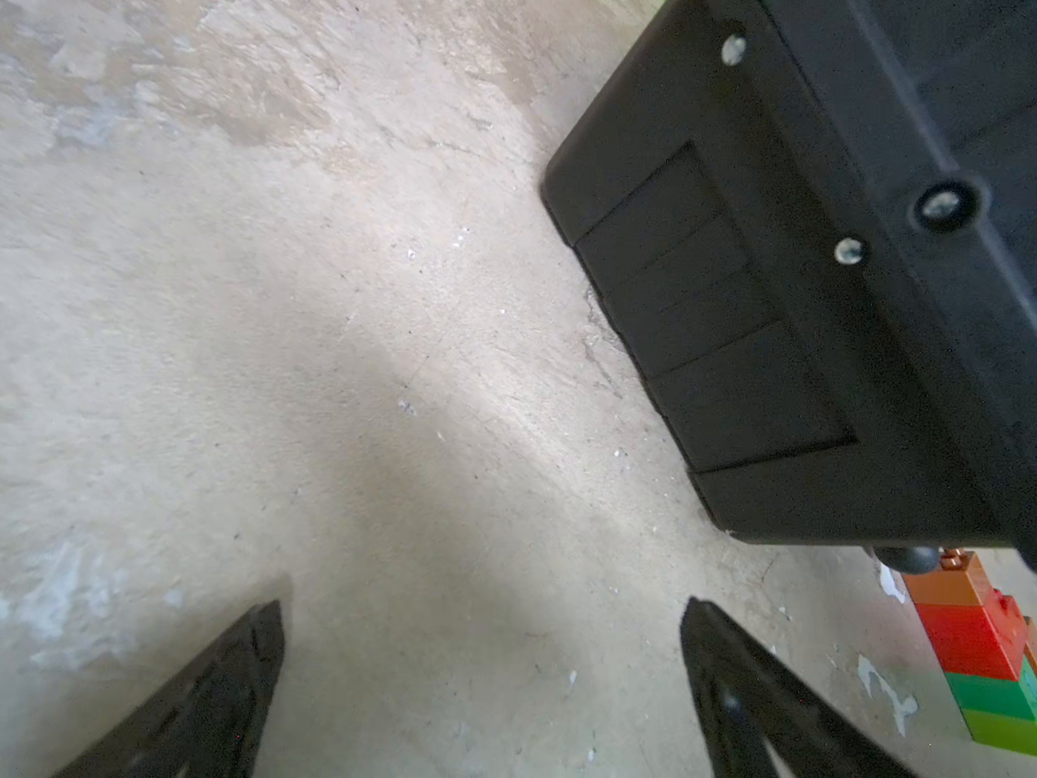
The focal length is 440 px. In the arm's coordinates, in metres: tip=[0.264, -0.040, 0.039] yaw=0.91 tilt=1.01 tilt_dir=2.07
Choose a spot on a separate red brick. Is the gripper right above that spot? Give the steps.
Separate red brick: pixel (978, 638)
Where the gripper would land: (428, 620)
Error right in the image ≈ 0.340 m
Error up in the image ≈ -0.020 m
Image right, in the arm's axes = (cos(yaw), sin(yaw)) = (cos(0.91), sin(0.91)) = (0.614, 0.790)
Image up, in the arm's axes = (-sin(yaw), cos(yaw)) = (-0.790, 0.614)
Move = error right · image right + error up · image up = 0.340 · (0.614, 0.790) + (-0.020) · (-0.790, 0.614) = (0.225, 0.256) m
Goal = tip + move = (0.264, -0.040) + (0.225, 0.256) = (0.489, 0.216) m
Length of the move = √(0.225² + 0.256²) = 0.341 m
Lined up (within 0.02 m)? 0.341 ≥ 0.02, so no
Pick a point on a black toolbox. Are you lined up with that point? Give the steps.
Black toolbox: pixel (831, 179)
Where the gripper would land: (428, 620)
Error right in the image ≈ 0.064 m
Error up in the image ≈ 0.100 m
Image right, in the arm's axes = (cos(yaw), sin(yaw)) = (cos(0.91), sin(0.91)) = (0.614, 0.790)
Image up, in the arm's axes = (-sin(yaw), cos(yaw)) = (-0.790, 0.614)
Move = error right · image right + error up · image up = 0.064 · (0.614, 0.790) + 0.100 · (-0.790, 0.614) = (-0.040, 0.112) m
Goal = tip + move = (0.264, -0.040) + (-0.040, 0.112) = (0.224, 0.072) m
Length of the move = √((-0.040)² + 0.112²) = 0.119 m
Lined up (within 0.02 m)? 0.119 ≥ 0.02, so no
